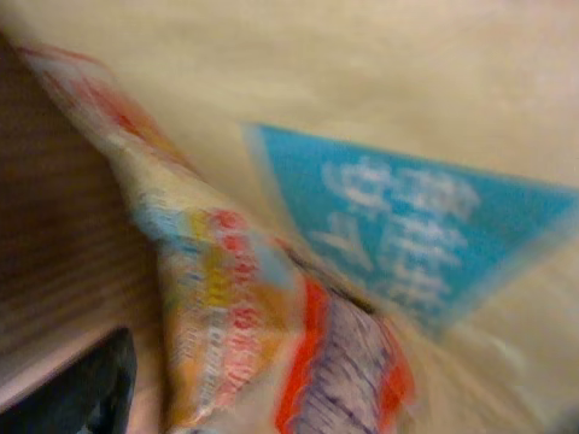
**Distance of the spot at pixel (48, 56) from the lens in centimeters?**
8.0 cm.

**What's the depth to the spot at pixel (50, 273) in centimeters?**
9.1 cm.

**How much distance separates the camera from the spot at pixel (30, 383) in centimeters?**
9.0 cm.

